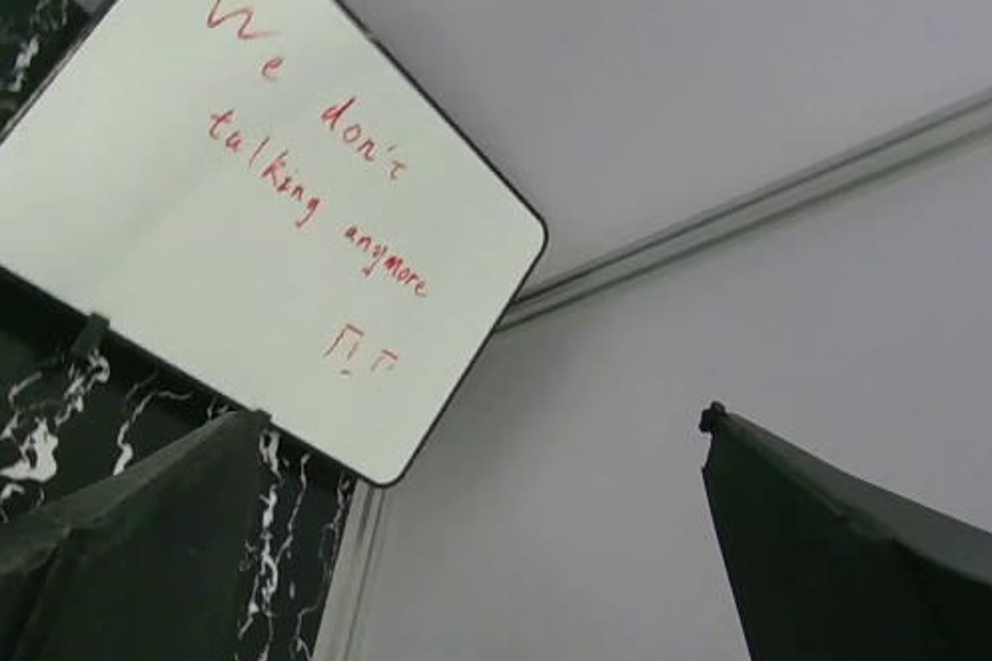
For the whiteboard at x=226, y=180, the width is 40 centimeters.
From the lens, the whiteboard at x=226, y=180 is about 57 centimeters away.
